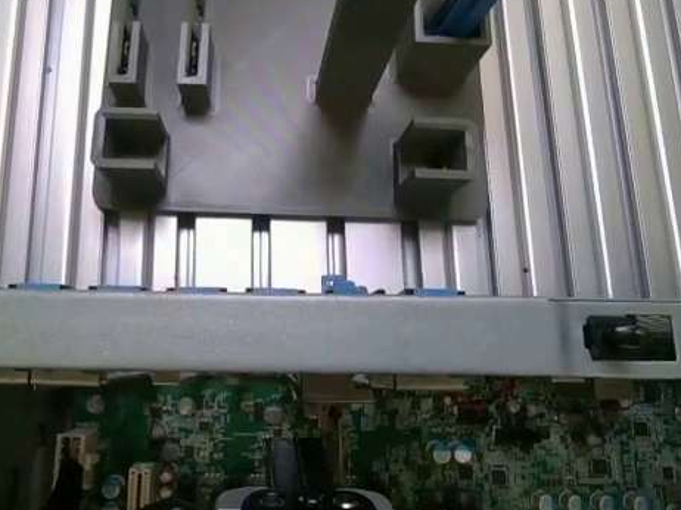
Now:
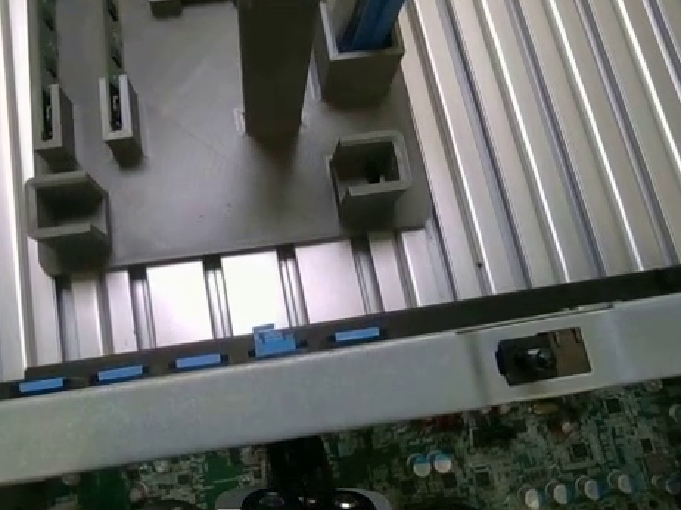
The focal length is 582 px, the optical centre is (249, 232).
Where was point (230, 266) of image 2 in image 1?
[278, 229]
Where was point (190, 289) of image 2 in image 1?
[236, 245]
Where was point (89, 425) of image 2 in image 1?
[175, 326]
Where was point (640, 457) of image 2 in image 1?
[659, 484]
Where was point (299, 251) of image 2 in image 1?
[349, 227]
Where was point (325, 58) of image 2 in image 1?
[410, 37]
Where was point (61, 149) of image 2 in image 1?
[133, 85]
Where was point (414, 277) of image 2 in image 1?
[459, 272]
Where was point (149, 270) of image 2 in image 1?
[198, 220]
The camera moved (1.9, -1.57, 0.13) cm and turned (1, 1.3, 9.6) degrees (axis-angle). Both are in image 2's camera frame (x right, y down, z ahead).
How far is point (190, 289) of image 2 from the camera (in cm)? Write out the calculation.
In image 1: (236, 245)
Lens distortion: small
Without the rotation = (236, 245) rotated by (-1, -1.3, -9.6) degrees = (226, 258)
Disparity in x = 226 - 190 = 36 px
Pixels from centre = 226 - 249 = -23 px
Depth = (focal length * move right - pixels from centre * move ahead) / disparity = (582 * 1.9 - (-23) * 0.13) / 36 = (1105.8 - (-2.99)) / 36 = 1108.79 / 36 = 30.8 cm
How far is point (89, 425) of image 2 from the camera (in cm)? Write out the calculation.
In image 1: (175, 326)
Lens distortion: small
Without the rotation = (175, 326) rotated by (-1, -1.3, -9.6) degrees = (179, 349)
Disparity in x = 179 - 89 = 90 px
Pixels from centre = 179 - 249 = -70 px
Depth = (focal length * move right - pixels from centre * move ahead) / disparity = (582 * 1.9 - (-70) * 0.13) / 90 = (1105.8 - (-9.1)) / 90 = 1114.9 / 90 = 12.4 cm
